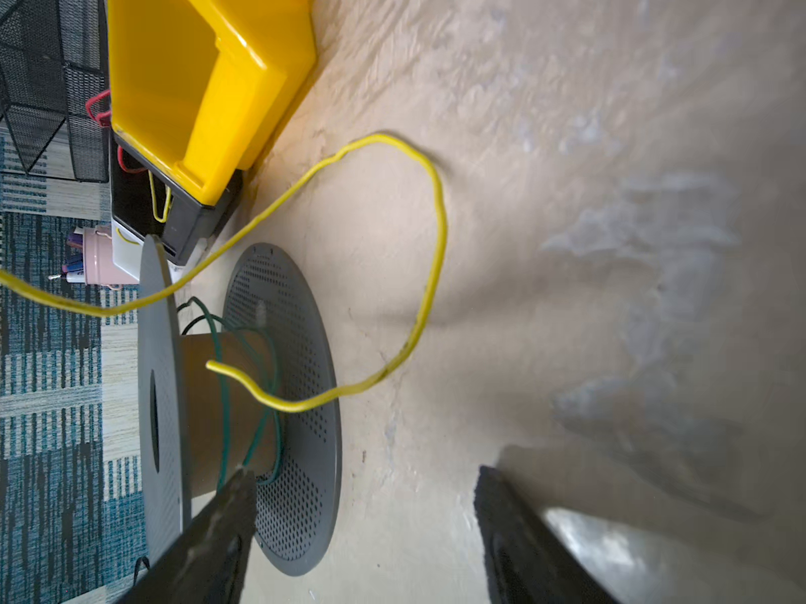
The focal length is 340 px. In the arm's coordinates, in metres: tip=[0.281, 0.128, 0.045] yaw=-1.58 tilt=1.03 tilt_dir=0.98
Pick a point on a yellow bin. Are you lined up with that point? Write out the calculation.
Yellow bin: pixel (218, 76)
Where the gripper would land if it went straight down: (437, 462)
Gap right in the image ≈ -0.082 m
Gap up in the image ≈ 0.145 m
Image right, in the arm's axes = (cos(yaw), sin(yaw)) = (cos(-1.58), sin(-1.58)) = (-0.009, -1.000)
Image up, in the arm's axes = (-sin(yaw), cos(yaw)) = (1.000, -0.009)
Move = gap right × image right + gap up × image up = -0.082 × (-0.009, -1.000) + 0.145 × (1.000, -0.009) = (0.146, 0.081) m
New position = tip + move = (0.281, 0.128) + (0.146, 0.081) = (0.427, 0.209) m
Length of the move = √(0.146² + 0.081²) = 0.167 m
Lined up (within 0.02 m)? 0.167 ≥ 0.02, so no
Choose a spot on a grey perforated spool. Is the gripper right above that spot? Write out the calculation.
Grey perforated spool: pixel (272, 303)
Where the gripper would land if it went straight down: (437, 462)
Gap right in the image ≈ -0.129 m
Gap up in the image ≈ 0.050 m
Image right, in the arm's axes = (cos(yaw), sin(yaw)) = (cos(-1.58), sin(-1.58)) = (-0.009, -1.000)
Image up, in the arm's axes = (-sin(yaw), cos(yaw)) = (1.000, -0.009)
Move = gap right × image right + gap up × image up = -0.129 × (-0.009, -1.000) + 0.050 × (1.000, -0.009) = (0.051, 0.129) m
New position = tip + move = (0.281, 0.128) + (0.051, 0.129) = (0.332, 0.257) m
Length of the move = √(0.051² + 0.129²) = 0.139 m
Lined up (within 0.02 m)? 0.139 ≥ 0.02, so no
